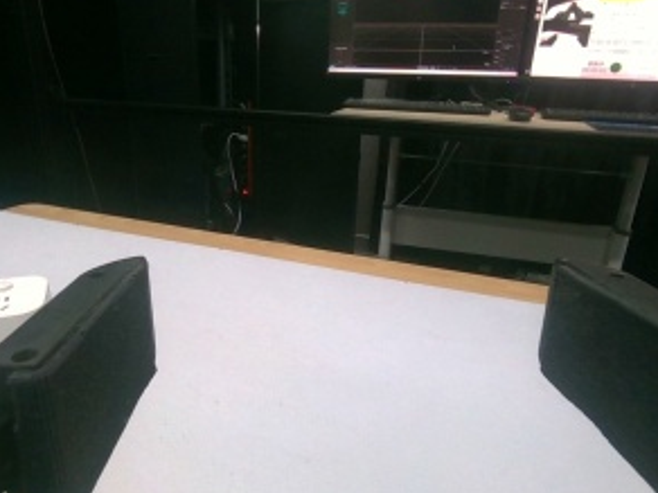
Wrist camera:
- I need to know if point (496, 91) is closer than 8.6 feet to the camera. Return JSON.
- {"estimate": true}
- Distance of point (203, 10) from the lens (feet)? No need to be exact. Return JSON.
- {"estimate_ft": 6}
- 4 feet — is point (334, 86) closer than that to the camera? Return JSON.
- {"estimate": false}
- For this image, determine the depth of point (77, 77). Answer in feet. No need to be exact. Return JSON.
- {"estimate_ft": 5}
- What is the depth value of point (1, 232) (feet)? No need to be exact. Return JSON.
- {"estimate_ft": 2}
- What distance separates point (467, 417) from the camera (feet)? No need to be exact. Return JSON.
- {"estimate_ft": 1}
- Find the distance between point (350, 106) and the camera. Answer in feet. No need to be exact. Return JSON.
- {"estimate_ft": 5}
